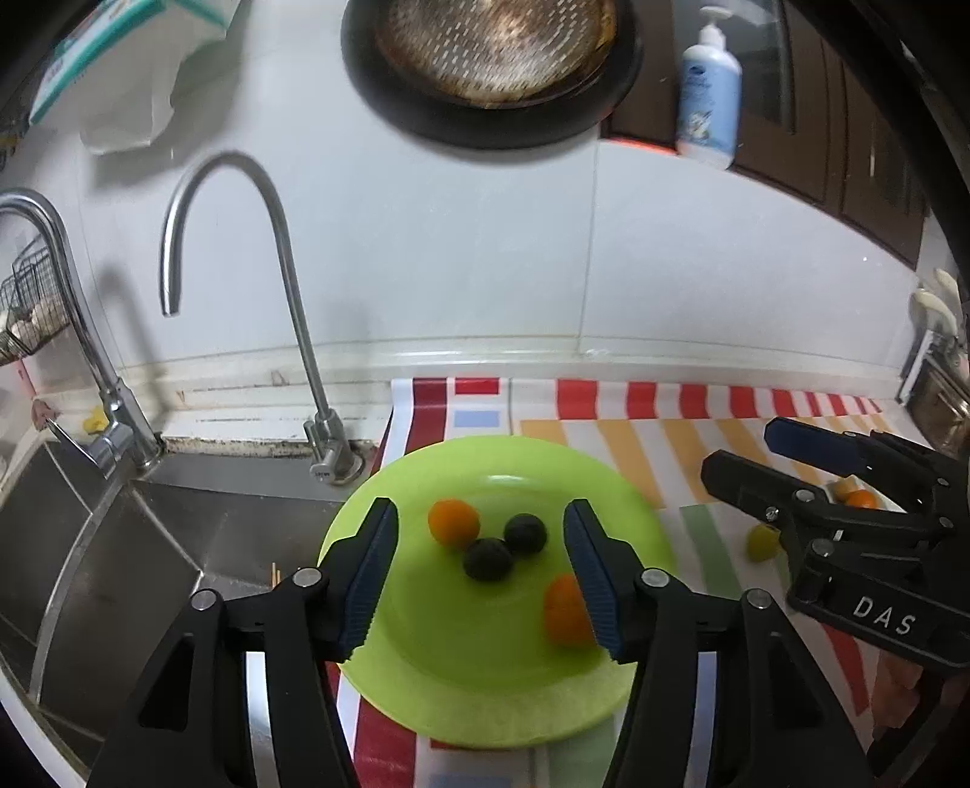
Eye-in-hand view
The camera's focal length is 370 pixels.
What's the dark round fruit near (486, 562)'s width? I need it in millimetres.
Approx. 29 millimetres.
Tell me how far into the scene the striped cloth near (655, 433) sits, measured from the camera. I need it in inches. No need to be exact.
Approx. 13 inches.
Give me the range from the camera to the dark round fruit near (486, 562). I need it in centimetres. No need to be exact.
Approx. 20 centimetres.
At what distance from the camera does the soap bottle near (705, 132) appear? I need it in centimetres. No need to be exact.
Approx. 22 centimetres.
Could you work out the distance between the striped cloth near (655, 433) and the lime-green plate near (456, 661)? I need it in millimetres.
Approx. 261 millimetres.
